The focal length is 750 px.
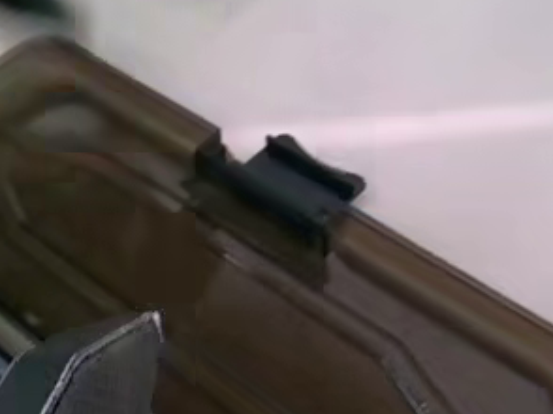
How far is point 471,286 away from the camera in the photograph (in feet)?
0.669

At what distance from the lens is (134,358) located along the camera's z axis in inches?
3.65

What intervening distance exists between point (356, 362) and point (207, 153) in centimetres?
8.4

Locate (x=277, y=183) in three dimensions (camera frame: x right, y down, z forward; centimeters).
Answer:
(0.1, -0.7, 22.7)

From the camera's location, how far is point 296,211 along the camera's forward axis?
0.713 feet

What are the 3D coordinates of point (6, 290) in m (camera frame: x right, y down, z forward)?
(-0.076, 0.024, 0.211)

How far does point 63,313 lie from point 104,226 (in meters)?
0.031

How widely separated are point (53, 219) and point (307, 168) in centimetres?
7.8

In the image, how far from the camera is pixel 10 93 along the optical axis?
0.261m

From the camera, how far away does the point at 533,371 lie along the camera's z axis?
0.606 ft

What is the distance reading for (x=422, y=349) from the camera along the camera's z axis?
192mm

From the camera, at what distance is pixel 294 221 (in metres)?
0.218

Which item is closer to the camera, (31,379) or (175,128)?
(31,379)

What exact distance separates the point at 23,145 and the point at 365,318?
0.412ft

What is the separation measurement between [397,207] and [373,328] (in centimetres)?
4.7

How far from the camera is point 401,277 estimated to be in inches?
8.17

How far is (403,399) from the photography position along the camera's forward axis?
7.22 inches

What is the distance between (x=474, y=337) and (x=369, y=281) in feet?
0.109

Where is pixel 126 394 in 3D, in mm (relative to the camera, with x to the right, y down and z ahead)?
(-18, 22, 88)
